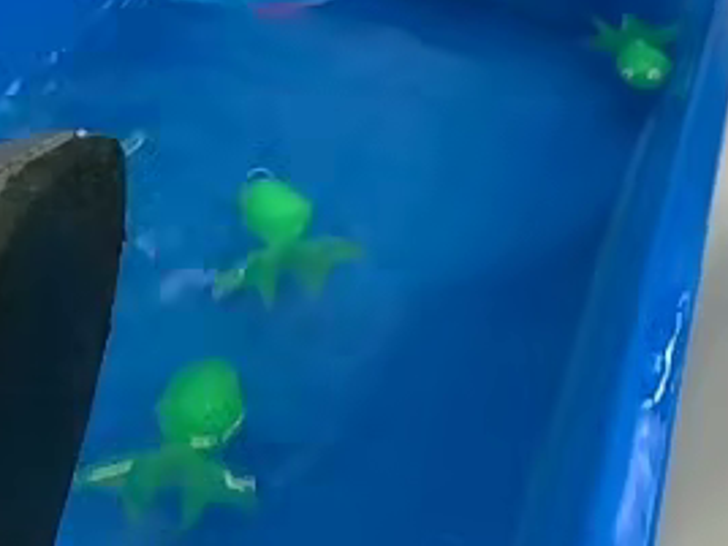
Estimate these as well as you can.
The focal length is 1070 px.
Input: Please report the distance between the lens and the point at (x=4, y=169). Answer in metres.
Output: ~0.077 m
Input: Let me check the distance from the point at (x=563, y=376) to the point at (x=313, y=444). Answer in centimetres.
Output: ~6.6 cm
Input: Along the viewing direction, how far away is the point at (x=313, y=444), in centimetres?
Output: ~24.0 cm
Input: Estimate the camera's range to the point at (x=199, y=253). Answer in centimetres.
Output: ~27.7 cm
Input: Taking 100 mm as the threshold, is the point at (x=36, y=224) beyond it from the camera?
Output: nope
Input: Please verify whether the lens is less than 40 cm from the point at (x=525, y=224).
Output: yep
